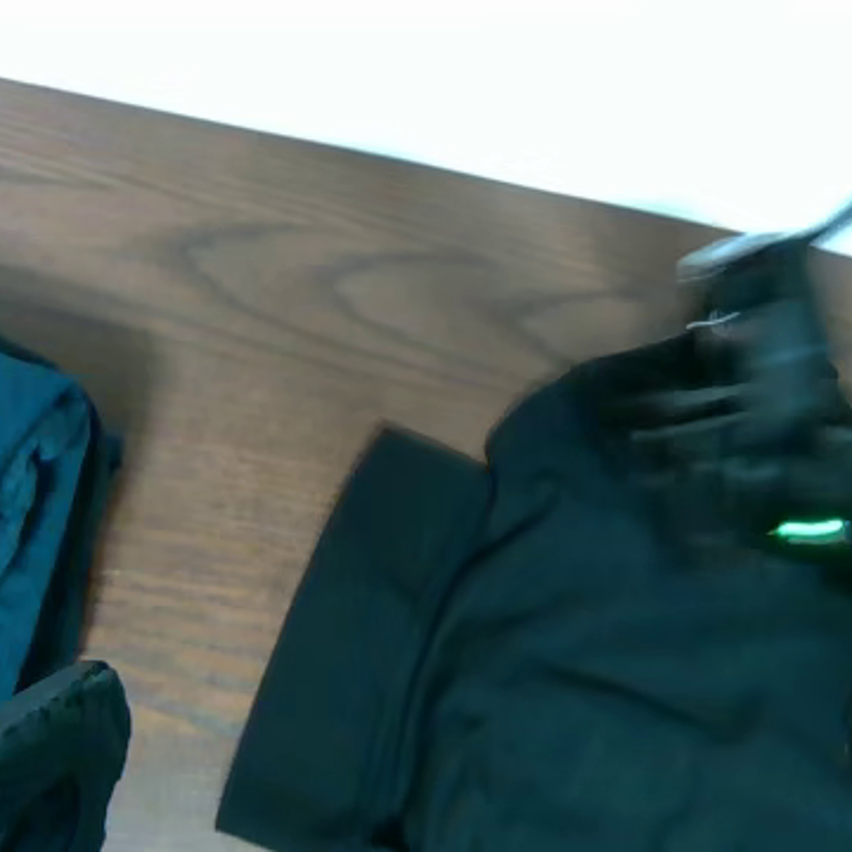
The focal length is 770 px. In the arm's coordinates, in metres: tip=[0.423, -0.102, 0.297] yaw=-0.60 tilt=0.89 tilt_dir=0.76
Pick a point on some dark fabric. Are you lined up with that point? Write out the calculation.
Dark fabric: at (545, 687)
Going straight down, the gripper lands at: (324, 740)
Gap right in the image ≈ 0.110 m
Gap up in the image ≈ 0.028 m
Image right, in the arm's axes = (cos(yaw), sin(yaw)) = (cos(-0.60), sin(-0.60)) = (0.825, -0.565)
Image up, in the arm's axes = (-sin(yaw), cos(yaw)) = (0.565, 0.825)
Move = gap right × image right + gap up × image up = 0.110 × (0.825, -0.565) + 0.028 × (0.565, 0.825) = (0.107, -0.039) m
New position = tip + move = (0.423, -0.102) + (0.107, -0.039) = (0.530, -0.141) m
Distance to move = √(0.107² + (-0.039)²) = 0.114 m
Lined up (within 0.02 m)? 0.114 ≥ 0.02, so no
